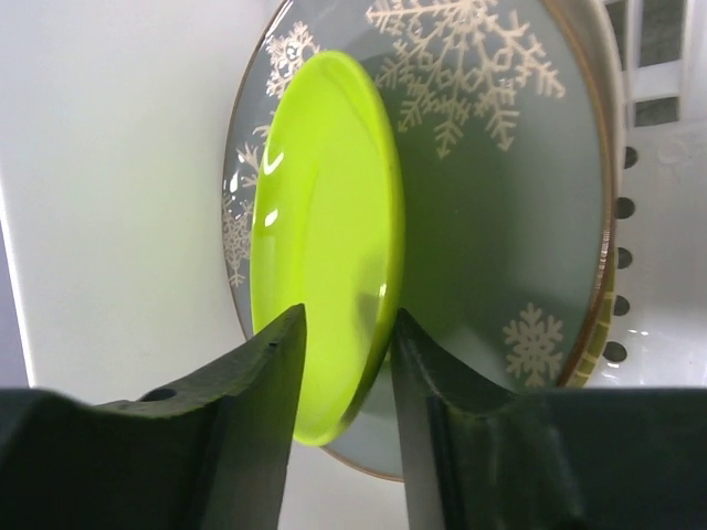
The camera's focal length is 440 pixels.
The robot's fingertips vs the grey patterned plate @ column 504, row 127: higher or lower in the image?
Lower
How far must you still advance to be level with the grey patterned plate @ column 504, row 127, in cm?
3.7 cm
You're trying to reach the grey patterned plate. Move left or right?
Right
